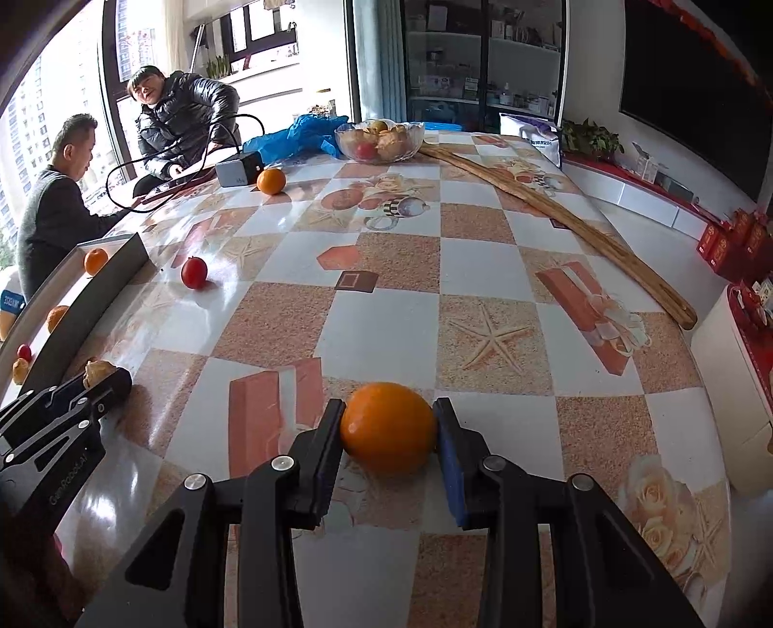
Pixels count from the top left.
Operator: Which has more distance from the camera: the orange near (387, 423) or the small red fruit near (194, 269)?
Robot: small red fruit
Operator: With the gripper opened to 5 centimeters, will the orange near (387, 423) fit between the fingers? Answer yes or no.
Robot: Yes.
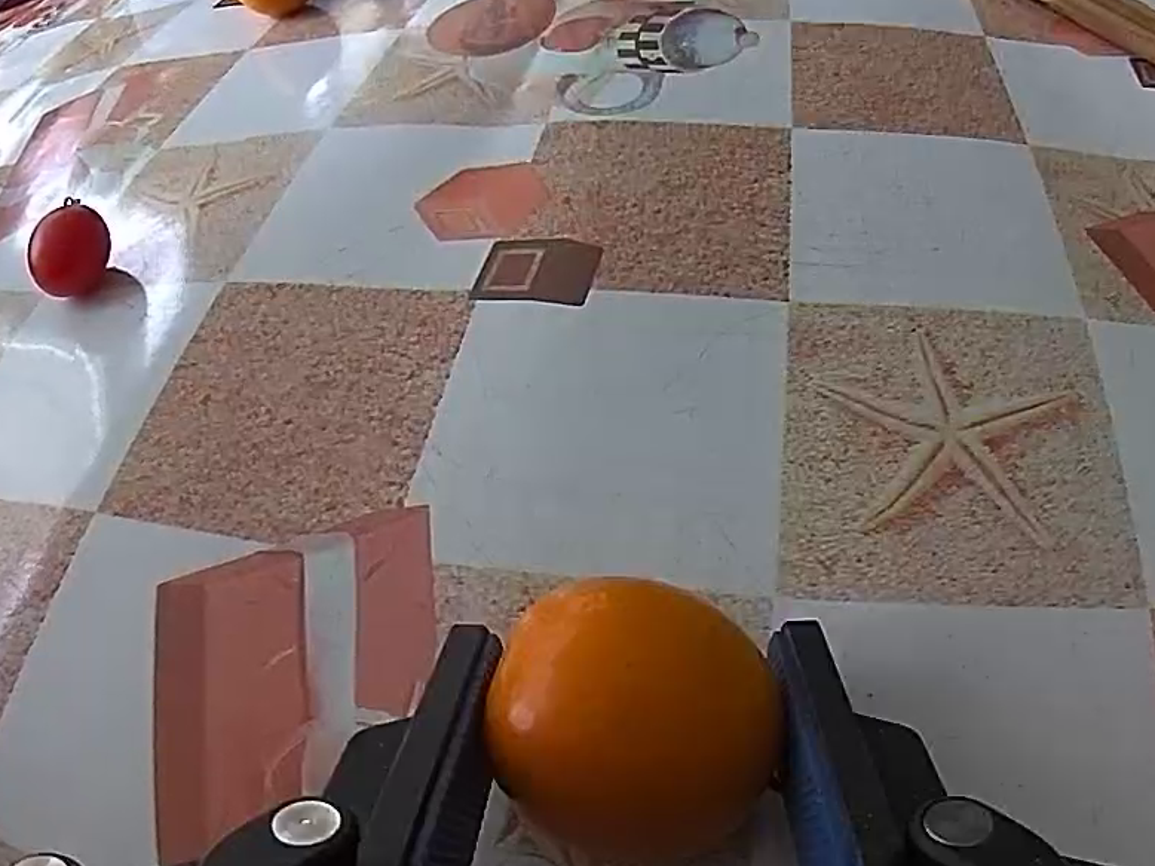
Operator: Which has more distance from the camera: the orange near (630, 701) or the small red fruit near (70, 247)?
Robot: small red fruit
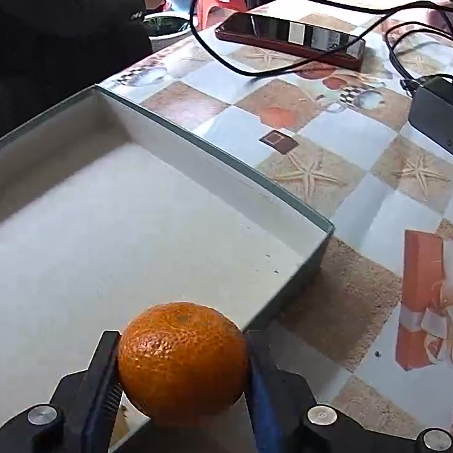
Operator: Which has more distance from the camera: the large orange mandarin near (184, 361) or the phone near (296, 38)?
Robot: phone
